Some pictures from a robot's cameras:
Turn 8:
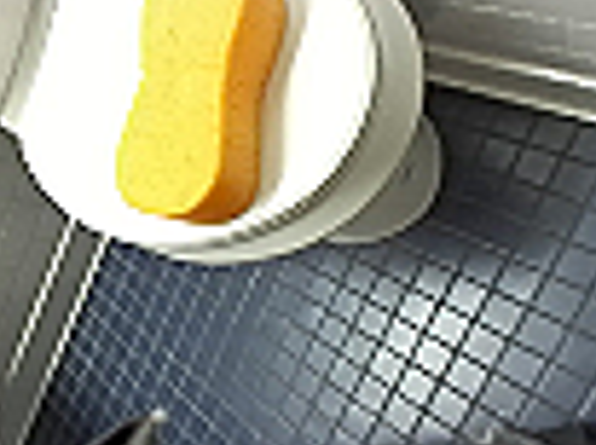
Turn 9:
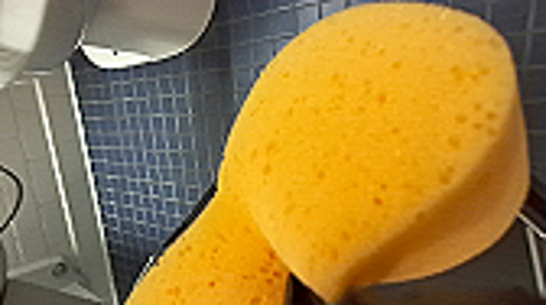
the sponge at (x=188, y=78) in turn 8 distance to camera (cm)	40.5
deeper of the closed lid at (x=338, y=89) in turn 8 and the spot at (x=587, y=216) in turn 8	spot at (x=587, y=216) in turn 8
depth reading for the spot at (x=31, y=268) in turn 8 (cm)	108.7
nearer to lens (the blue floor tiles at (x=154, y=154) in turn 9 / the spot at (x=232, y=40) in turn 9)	spot at (x=232, y=40) in turn 9
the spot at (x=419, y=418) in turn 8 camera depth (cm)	79.2
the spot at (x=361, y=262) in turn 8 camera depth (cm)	87.2
